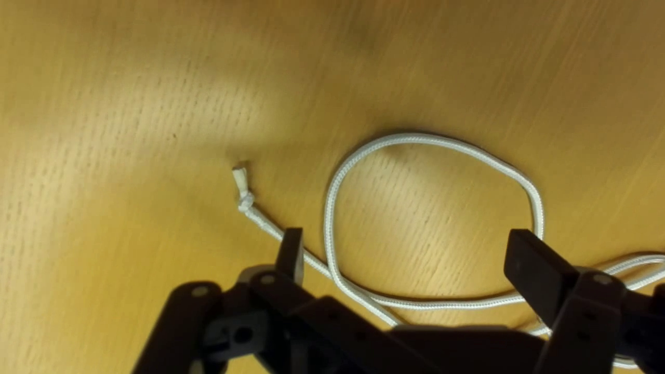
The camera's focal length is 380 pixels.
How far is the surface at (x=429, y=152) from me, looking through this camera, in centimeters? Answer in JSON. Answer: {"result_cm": 23.9}
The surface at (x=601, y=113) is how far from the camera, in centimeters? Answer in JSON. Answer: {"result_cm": 24.2}
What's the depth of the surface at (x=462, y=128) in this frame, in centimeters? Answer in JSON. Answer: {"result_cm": 23.5}
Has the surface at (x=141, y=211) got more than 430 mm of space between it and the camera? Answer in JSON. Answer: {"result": false}
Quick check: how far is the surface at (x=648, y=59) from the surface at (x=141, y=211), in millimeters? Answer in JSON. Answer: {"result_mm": 323}
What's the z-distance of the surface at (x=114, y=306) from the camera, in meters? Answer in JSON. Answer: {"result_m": 0.250}
